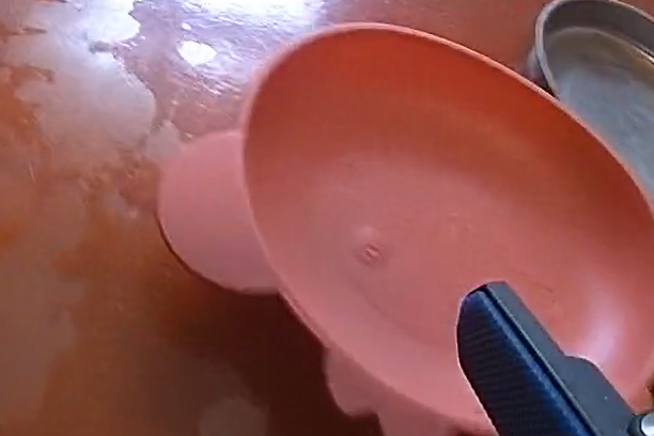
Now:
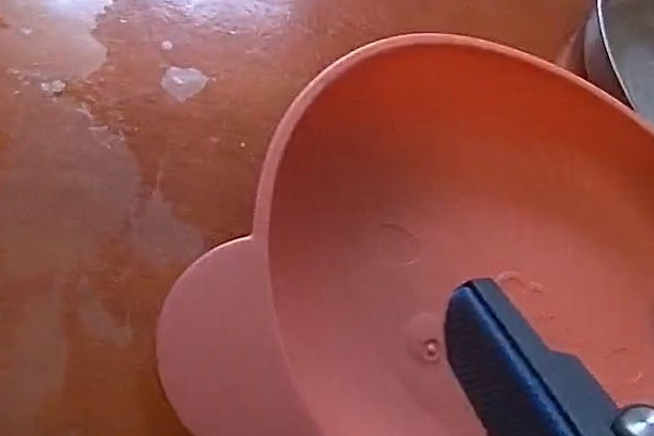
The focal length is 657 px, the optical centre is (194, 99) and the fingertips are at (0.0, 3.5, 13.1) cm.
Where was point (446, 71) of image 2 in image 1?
[393, 52]
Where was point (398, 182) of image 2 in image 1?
[354, 132]
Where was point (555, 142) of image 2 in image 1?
[488, 118]
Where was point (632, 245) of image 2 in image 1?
[554, 208]
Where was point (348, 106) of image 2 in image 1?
[312, 69]
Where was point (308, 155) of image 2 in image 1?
[278, 100]
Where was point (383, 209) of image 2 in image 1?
[342, 152]
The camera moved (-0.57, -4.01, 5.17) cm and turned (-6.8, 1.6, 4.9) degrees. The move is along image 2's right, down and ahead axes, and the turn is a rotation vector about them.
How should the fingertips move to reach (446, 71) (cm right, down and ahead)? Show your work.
In image 1: (393, 52)
Lens distortion: significant, but it mostly cancels in the depth
Corrected for the turn = (393, 52) rotated by (6.8, -1.6, -4.9) degrees = (368, -43)
Shift in y = -43 - 71 = -114 px
Pixels from centre = -43 - 99 = -142 px
Depth = (focal length * move down - pixels from centre * move ahead) / shift = (657 * (-4.01) - (-142) * 5.17) / (-114) = (-2634.57 - (-734.14)) / (-114) = -1900.43 / (-114) = 16.7 cm
Right of the camera: about 6.7 cm
Down from the camera: about -0.8 cm
Offset = (right, down, depth) - fingertips = (6.7, -0.8, 16.7) - (0.0, 3.5, 13.1) = (6.7, -4.3, 3.6) cm
Is that point where the fingertips would close? no
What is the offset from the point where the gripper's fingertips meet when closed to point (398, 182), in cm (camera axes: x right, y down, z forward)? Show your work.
In image 1: (354, 132)
Lens distortion: small
Corrected for the turn = (354, 132) rotated by (6.8, -1.6, -4.9) degrees = (334, 41)
Shift in y = 41 - 182 = -141 px
Pixels from centre = 41 - 99 = -58 px
Depth = (focal length * move down - pixels from centre * move ahead) / shift = (657 * (-4.01) - (-58) * 5.17) / (-141) = (-2634.57 - (-299.86)) / (-141) = -2334.71 / (-141) = 16.6 cm
Right of the camera: about 5.3 cm
Down from the camera: about 2.2 cm
Offset = (right, down, depth) - fingertips = (5.3, 2.2, 16.6) - (0.0, 3.5, 13.1) = (5.3, -1.3, 3.5) cm
Is that point where the fingertips would close? no
